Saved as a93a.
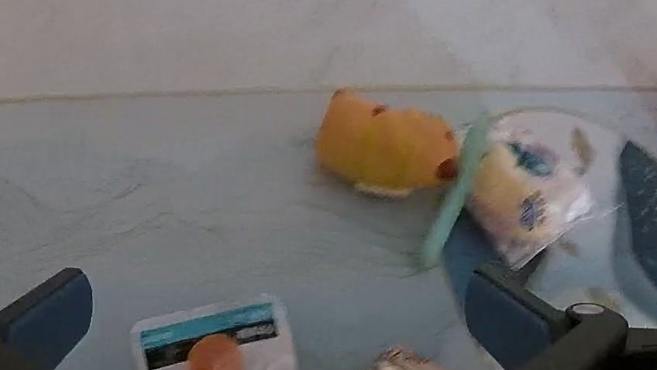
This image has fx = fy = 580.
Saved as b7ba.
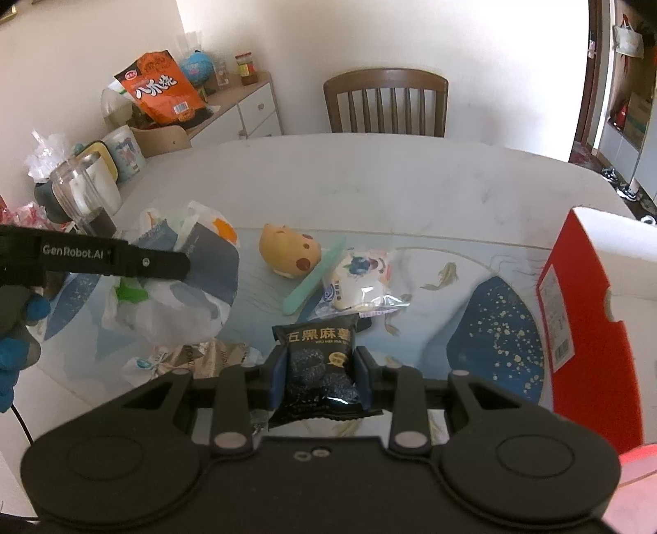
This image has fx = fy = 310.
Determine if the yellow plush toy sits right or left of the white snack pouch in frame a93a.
right
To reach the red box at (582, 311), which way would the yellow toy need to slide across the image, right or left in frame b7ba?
right
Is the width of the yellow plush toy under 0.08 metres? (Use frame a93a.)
yes
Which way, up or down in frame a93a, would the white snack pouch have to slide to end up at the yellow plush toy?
up
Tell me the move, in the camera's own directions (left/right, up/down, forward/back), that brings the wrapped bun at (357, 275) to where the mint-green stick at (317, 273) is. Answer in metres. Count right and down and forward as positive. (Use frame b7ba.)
[-0.036, -0.003, 0.031]
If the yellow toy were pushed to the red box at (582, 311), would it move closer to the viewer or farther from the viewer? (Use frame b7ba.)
closer
